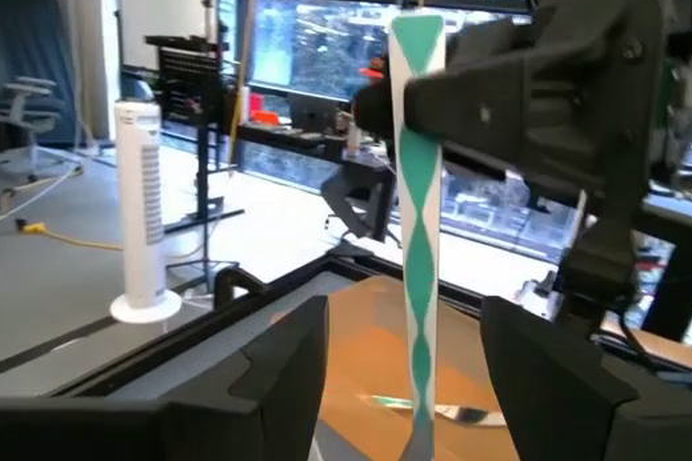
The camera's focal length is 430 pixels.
[request] How far from the camera would you say the green-and-white handle near (418, 33) is?
[reply] About 10.6 centimetres.
[request] Give the two-axis move, ignoring depth, that centers the gripper on the green-and-white handle near (418, 33).
[reply] 0.3 centimetres right, then 6.6 centimetres up.
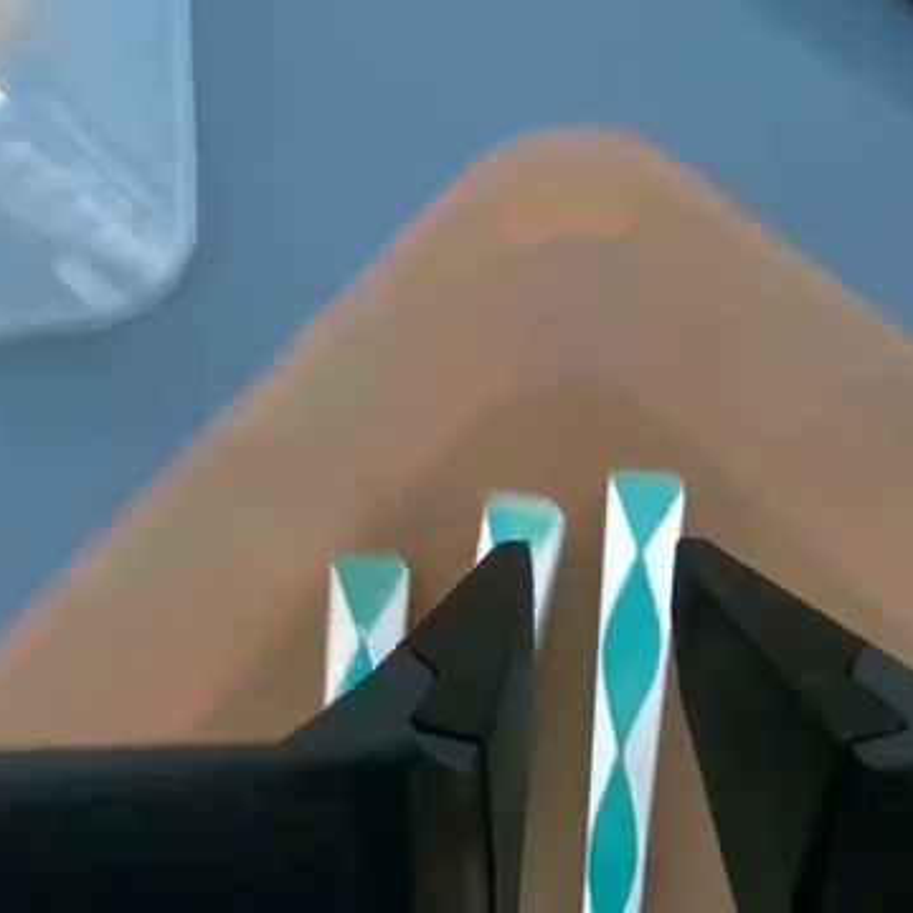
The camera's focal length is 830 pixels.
[request] How far from the camera would you say the teal-and-white handle near (645, 493) is?
[reply] About 15.9 centimetres.
